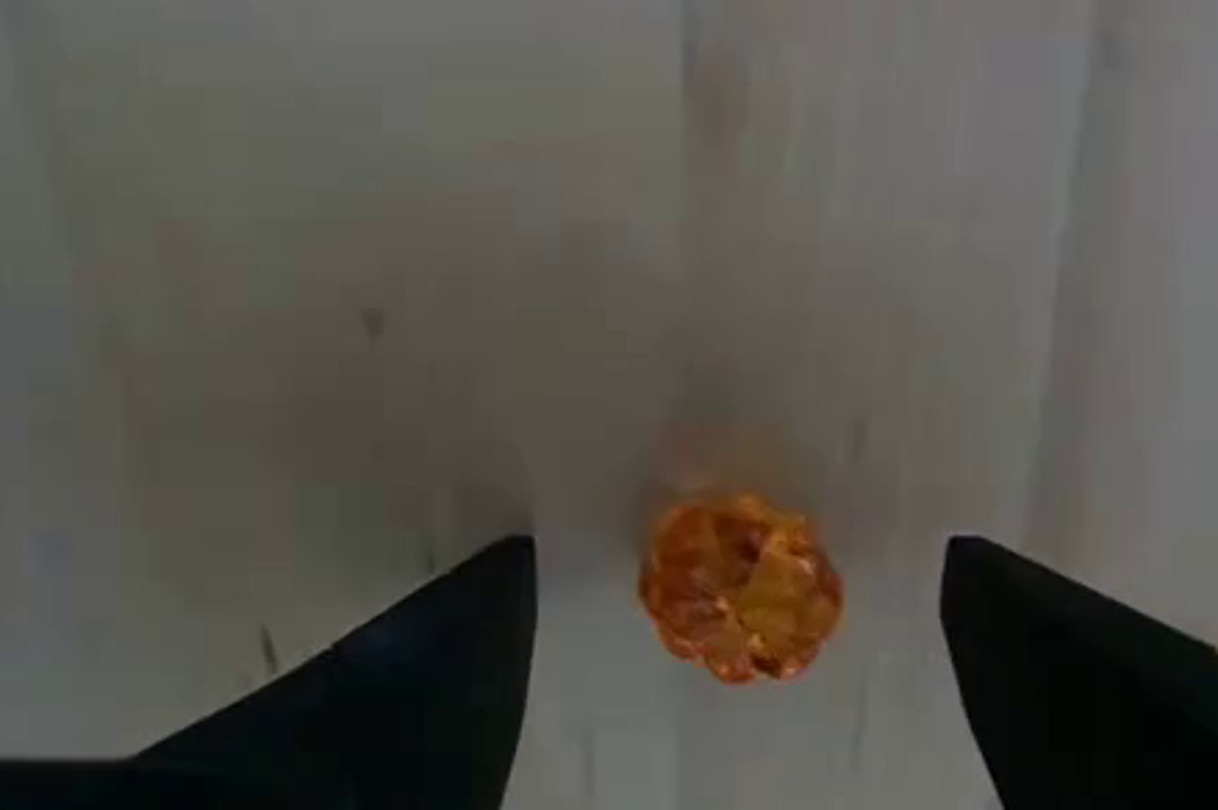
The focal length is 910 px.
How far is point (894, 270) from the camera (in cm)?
10.0
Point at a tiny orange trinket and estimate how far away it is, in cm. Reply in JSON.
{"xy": [739, 586], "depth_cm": 10.1}
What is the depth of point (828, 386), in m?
0.103
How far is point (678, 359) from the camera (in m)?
0.100
